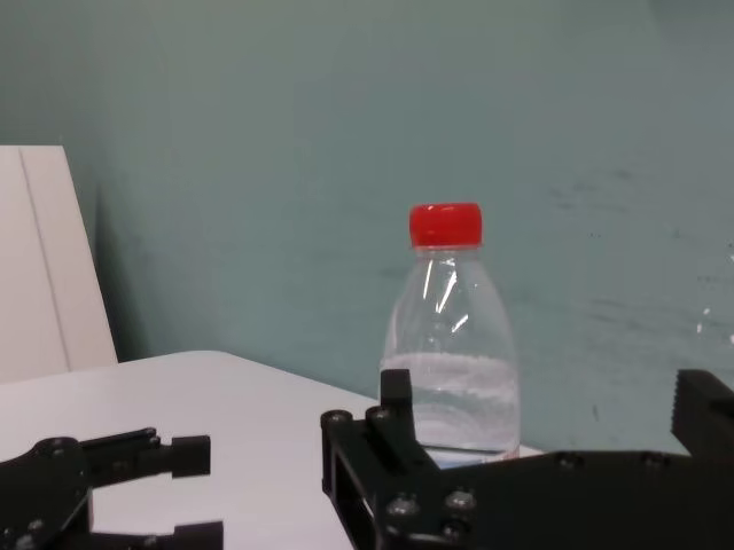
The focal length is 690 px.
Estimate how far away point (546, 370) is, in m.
0.61
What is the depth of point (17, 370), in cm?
104.4
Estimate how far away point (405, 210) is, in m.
0.71
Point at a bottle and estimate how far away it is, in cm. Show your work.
Position in the image: (450, 335)
Endpoints: (386, 342), (508, 327)
Size in pixels = √((508 - 386)² + (342 - 327)²) = 123 px
Real size ≈ 5.4 cm
Distance = focal length × real size / size in pixels = 690 × 5.4 / 123 = 30.3 cm
